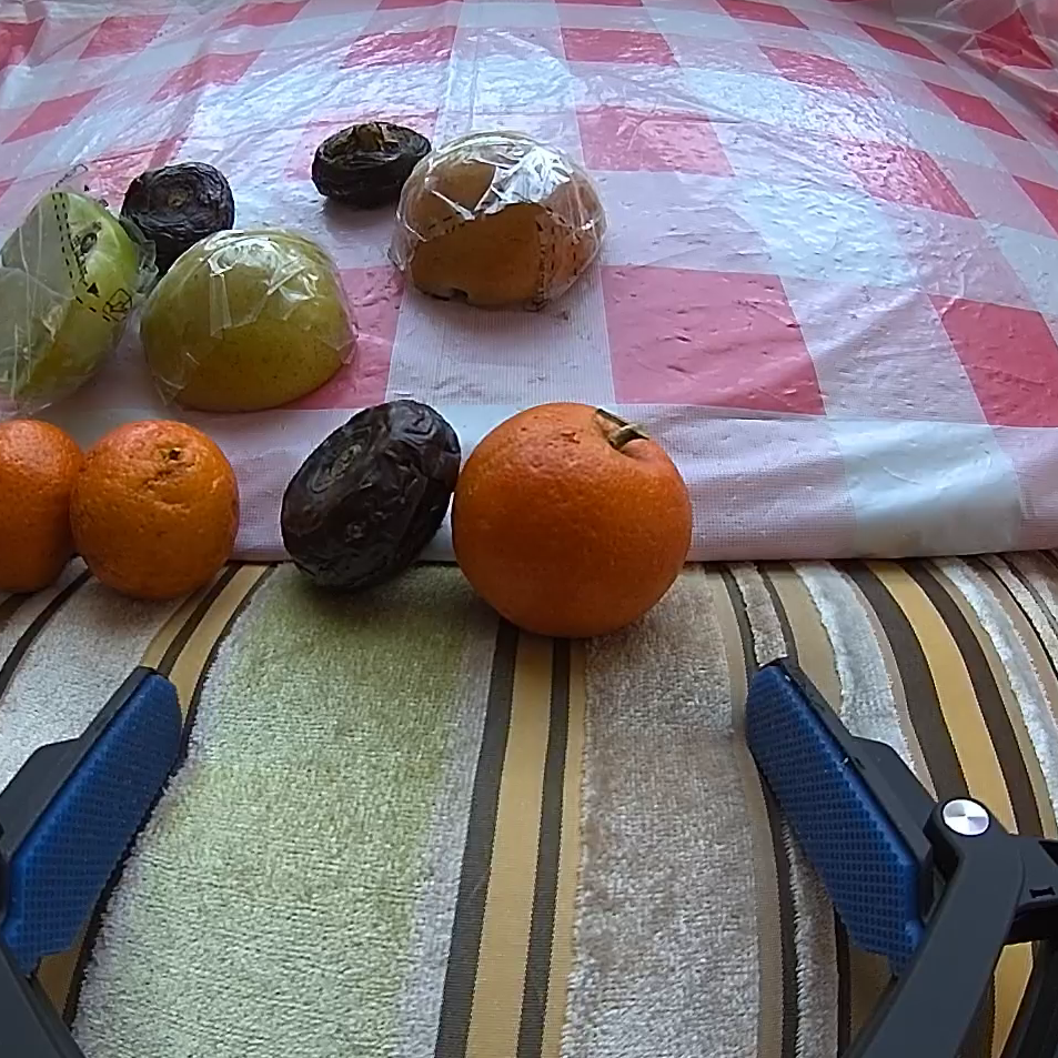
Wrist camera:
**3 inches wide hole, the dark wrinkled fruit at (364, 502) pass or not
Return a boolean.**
True

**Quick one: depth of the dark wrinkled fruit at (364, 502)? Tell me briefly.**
4.8 inches.

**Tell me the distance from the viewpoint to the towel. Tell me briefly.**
Looks like 3.1 inches.

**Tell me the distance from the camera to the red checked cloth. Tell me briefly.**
The red checked cloth sits about 9.6 inches away.

